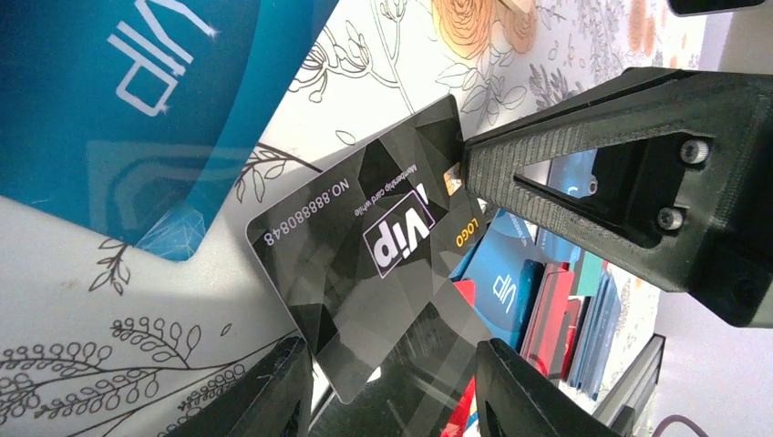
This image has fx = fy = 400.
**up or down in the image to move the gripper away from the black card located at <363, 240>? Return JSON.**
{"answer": "down"}

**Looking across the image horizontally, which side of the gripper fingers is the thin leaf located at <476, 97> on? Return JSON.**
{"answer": "right"}

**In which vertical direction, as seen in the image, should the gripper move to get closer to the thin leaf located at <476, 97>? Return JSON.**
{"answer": "up"}

